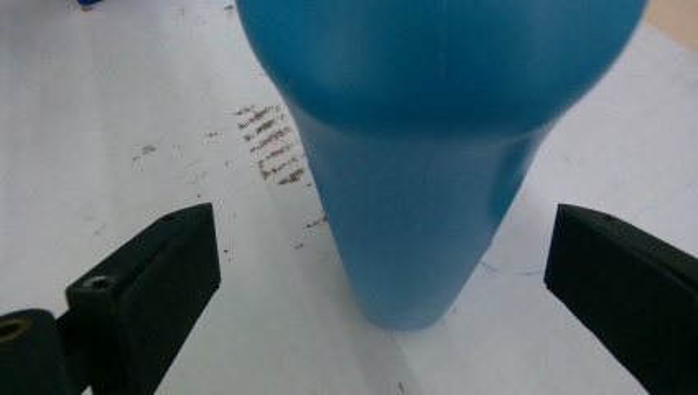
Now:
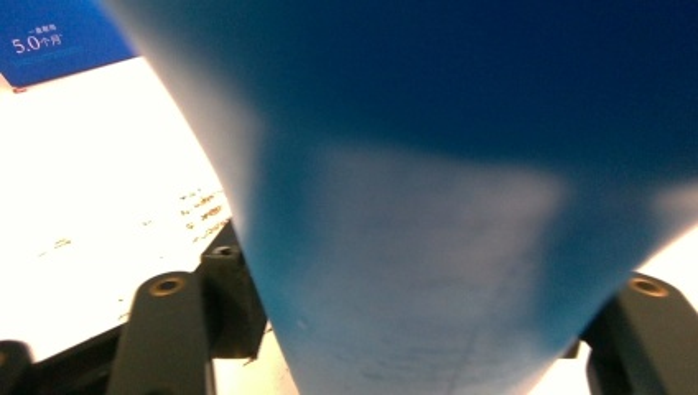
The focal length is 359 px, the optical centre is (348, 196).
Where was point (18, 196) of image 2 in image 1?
[108, 109]
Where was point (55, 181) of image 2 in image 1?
[133, 96]
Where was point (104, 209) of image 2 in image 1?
[176, 122]
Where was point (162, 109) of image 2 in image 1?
[213, 25]
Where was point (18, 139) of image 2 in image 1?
[96, 56]
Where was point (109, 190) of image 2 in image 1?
[178, 104]
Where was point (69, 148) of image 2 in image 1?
[139, 66]
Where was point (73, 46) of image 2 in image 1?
out of view
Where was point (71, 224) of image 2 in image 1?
[152, 134]
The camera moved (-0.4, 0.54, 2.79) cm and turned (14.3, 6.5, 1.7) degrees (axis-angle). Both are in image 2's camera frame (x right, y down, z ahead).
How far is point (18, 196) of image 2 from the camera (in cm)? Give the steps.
Match in image 1: (108, 109)
Lens distortion: small
Without the rotation = (108, 109) rotated by (-14.3, -6.5, -1.7) degrees = (51, 205)
Disparity in x = 51 − 18 = 33 px
Pixels from centre = 51 − 348 = -297 px
Depth = (focal length × move right − pixels from centre × move ahead) / disparity = (359 × (-0.4) − (-297) × 2.79) / 33 = (-143.6 − (-828.63)) / 33 = 685.03 / 33 = 20.8 cm
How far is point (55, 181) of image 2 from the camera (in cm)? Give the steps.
Match in image 1: (133, 96)
Lens distortion: small
Without the rotation = (133, 96) rotated by (-14.3, -6.5, -1.7) degrees = (81, 191)
Disparity in x = 81 − 55 = 26 px
Pixels from centre = 81 − 348 = -267 px
Depth = (focal length × move right − pixels from centre × move ahead) / disparity = (359 × (-0.4) − (-267) × 2.79) / 26 = (-143.6 − (-744.93)) / 26 = 601.33 / 26 = 23.1 cm
